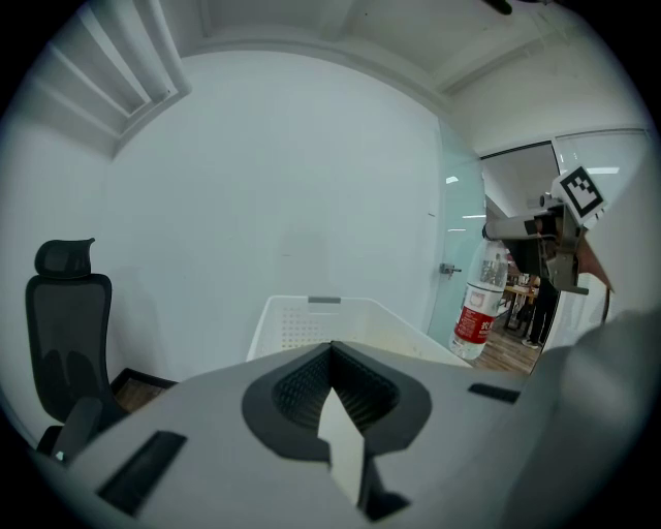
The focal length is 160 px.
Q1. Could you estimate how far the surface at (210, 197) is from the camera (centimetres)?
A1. 62.6 centimetres

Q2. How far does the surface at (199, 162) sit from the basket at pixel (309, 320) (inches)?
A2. 36.9 inches

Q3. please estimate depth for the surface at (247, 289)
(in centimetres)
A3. 74.2 centimetres

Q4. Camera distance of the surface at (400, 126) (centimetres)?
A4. 89.0 centimetres

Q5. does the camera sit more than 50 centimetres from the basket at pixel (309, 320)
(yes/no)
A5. no

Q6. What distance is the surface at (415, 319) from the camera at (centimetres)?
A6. 114.5 centimetres

